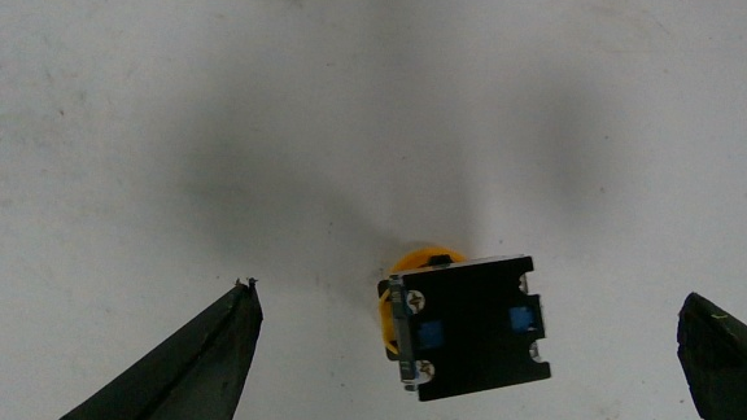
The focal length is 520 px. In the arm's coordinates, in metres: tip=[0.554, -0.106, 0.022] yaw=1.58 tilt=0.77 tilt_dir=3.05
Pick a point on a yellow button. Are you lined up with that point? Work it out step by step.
Yellow button: pixel (466, 327)
Going straight down, the gripper lands at: (442, 290)
Offset right in the picture ~ 0.006 m
Offset up in the picture ~ -0.008 m
Picture right, in the arm's axes = (cos(yaw), sin(yaw)) = (cos(1.58), sin(1.58)) = (-0.009, 1.000)
Picture up, in the arm's axes = (-sin(yaw), cos(yaw)) = (-1.000, -0.009)
Move = offset right * picture right + offset up * picture up = 0.006 * (-0.009, 1.000) + (-0.008) * (-1.000, -0.009) = (0.008, 0.006) m
New position = tip + move = (0.554, -0.106) + (0.008, 0.006) = (0.562, -0.100) m
Length of the move = sqrt(0.008**2 + 0.006**2) = 0.010 m
Lined up (within 0.02 m)? 0.010 < 0.02, so yes
